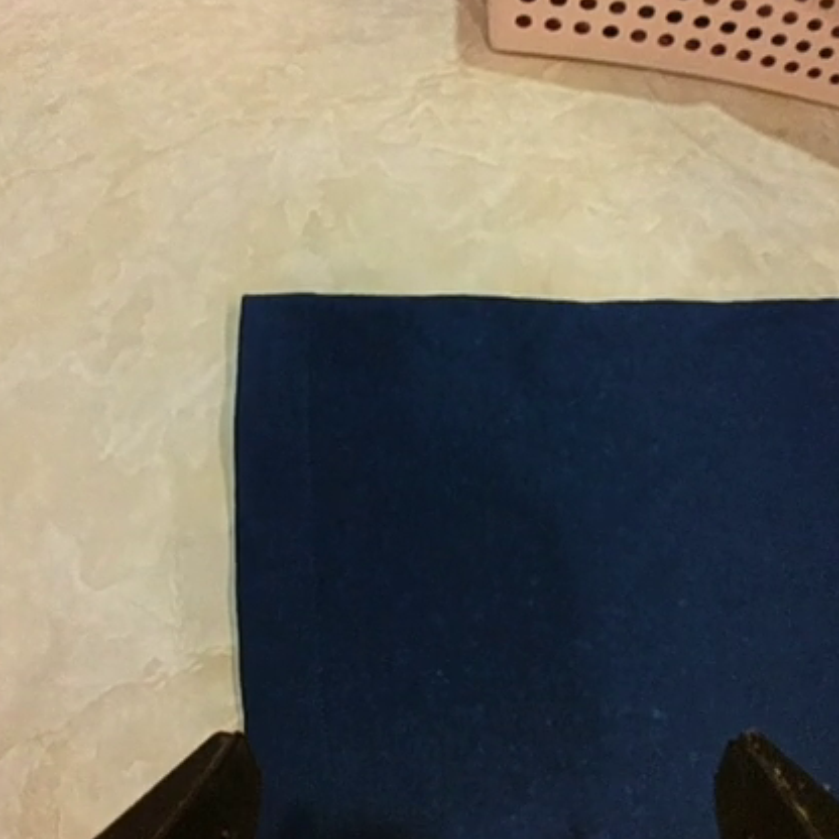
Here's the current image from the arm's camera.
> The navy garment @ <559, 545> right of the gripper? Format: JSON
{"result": true}
